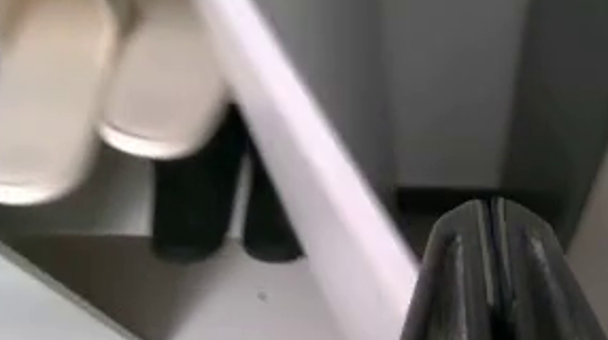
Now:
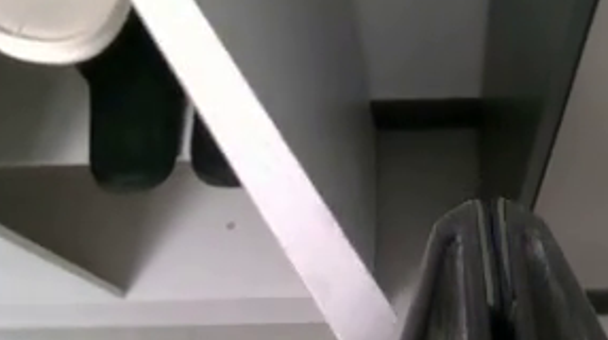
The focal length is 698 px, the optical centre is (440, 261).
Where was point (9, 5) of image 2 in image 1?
[121, 108]
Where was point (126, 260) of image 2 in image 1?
[164, 324]
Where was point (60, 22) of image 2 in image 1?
[162, 123]
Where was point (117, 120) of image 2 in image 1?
[179, 198]
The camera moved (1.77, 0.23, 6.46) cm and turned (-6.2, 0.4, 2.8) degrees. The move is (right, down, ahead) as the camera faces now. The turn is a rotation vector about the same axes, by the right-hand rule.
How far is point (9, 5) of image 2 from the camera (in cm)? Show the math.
Same point in image 1: (121, 108)
Lens distortion: small
With the camera's turn undone = (121, 108) rotated by (6.2, -0.4, -2.8) degrees = (96, 43)
Shift in x = 96 - 9 = 87 px
Pixels from centre = 96 - 440 = -344 px
Depth = (focal length · move right - pixels from centre · move ahead) / shift = (698 · 1.77 - (-344) · 6.46) / 87 = (1235.46 - (-2222.24)) / 87 = 3457.7 / 87 = 39.7 cm
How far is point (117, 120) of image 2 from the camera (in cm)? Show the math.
Same point in image 1: (179, 198)
Lens distortion: small
With the camera's turn undone = (179, 198) rotated by (6.2, -0.4, -2.8) degrees = (165, 134)
Shift in x = 165 - 117 = 48 px
Pixels from centre = 165 - 440 = -275 px
Depth = (focal length · move right - pixels from centre · move ahead) / shift = (698 · 1.77 - (-275) · 6.46) / 48 = (1235.46 - (-1776.5)) / 48 = 3011.96 / 48 = 62.7 cm
